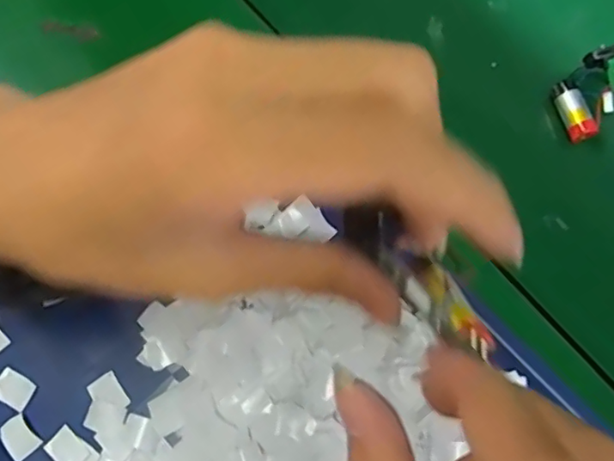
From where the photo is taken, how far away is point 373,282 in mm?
167

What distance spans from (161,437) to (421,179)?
224 millimetres

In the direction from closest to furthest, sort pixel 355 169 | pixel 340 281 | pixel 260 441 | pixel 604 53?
pixel 355 169 → pixel 340 281 → pixel 260 441 → pixel 604 53

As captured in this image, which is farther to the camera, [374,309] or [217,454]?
[217,454]

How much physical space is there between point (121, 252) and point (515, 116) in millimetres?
289

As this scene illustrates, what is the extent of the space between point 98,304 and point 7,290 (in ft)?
0.323

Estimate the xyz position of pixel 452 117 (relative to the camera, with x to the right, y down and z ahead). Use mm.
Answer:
(94, -72, 365)

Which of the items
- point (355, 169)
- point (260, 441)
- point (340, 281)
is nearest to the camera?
point (355, 169)

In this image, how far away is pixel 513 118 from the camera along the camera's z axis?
359 mm

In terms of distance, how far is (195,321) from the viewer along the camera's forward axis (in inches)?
11.99

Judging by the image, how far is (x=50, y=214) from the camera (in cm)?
14.1

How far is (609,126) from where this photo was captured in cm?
36.0

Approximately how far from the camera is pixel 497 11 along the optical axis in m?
0.369

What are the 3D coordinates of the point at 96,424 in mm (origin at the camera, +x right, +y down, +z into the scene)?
(-107, 99, 294)

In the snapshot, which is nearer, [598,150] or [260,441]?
[260,441]

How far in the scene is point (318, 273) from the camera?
167 millimetres

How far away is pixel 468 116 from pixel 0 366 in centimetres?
30.5

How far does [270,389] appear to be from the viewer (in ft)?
0.952

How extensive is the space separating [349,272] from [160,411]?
0.174 metres

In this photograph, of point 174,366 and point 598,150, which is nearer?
point 174,366

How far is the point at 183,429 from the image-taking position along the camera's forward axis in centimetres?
29.0

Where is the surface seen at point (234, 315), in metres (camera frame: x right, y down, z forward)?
(-0.039, 0.045, 0.304)

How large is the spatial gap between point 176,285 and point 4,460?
196 mm
